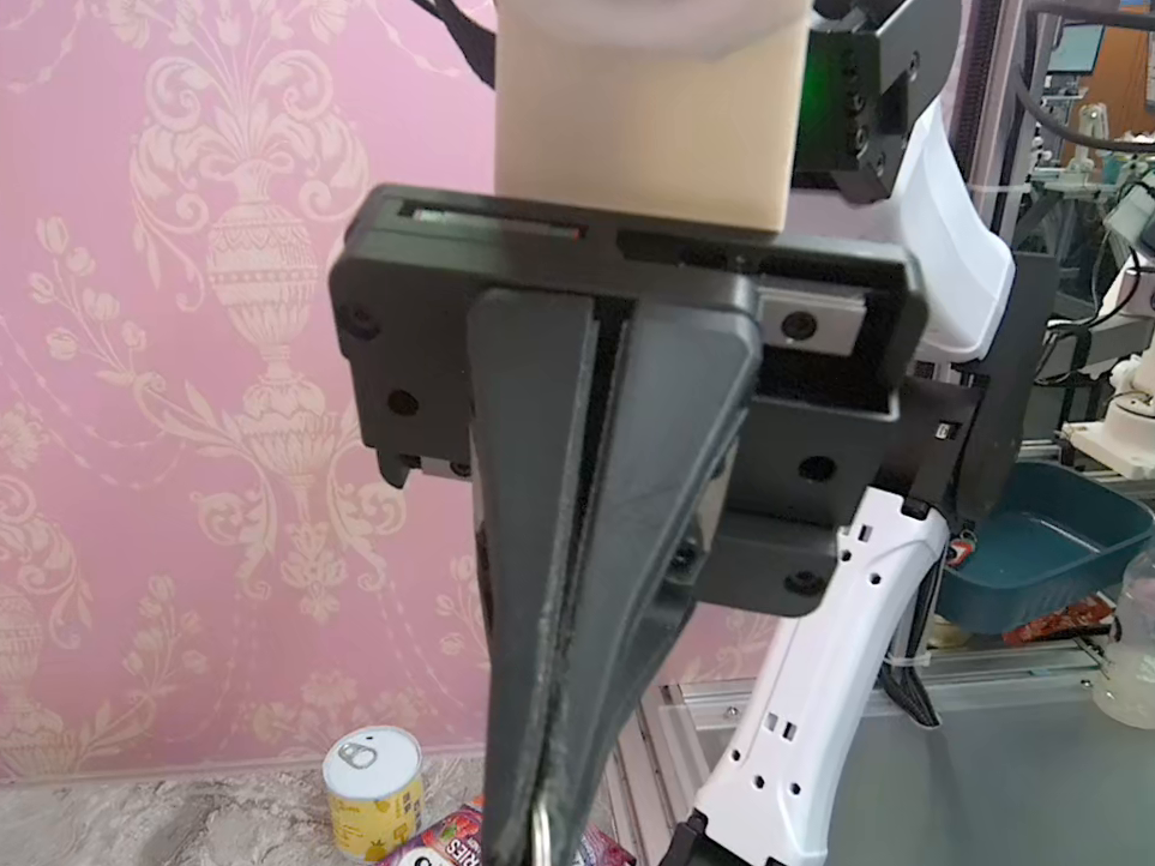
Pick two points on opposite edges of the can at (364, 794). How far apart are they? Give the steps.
Real size ~ 6.8 cm
Edges: (328, 796), (422, 792)
Size in the image = sqrt((422 - 328)**2 + (796 - 792)**2) = 94 px
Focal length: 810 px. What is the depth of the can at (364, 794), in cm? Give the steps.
Distance from the camera = focal length * real size / size in the image = 810 * 6.8 / 94 = 58.6 cm
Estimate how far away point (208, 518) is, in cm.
68.2
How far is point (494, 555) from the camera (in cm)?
11.1
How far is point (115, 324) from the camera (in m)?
0.613
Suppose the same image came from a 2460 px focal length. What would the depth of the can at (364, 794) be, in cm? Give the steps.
Distance from the camera = focal length * real size / size in the image = 2460 * 6.8 / 94 = 178.0 cm
